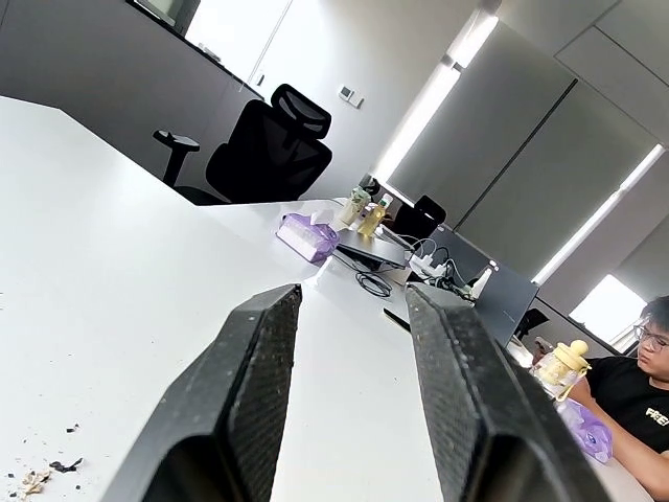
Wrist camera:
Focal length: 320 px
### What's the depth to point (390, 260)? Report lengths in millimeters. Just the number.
847

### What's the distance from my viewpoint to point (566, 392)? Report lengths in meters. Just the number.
0.762

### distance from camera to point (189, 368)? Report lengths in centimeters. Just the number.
6.1

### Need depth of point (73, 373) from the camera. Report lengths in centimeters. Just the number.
20.0

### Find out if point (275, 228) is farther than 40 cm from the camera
Yes.

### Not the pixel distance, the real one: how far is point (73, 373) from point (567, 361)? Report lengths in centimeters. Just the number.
88.2

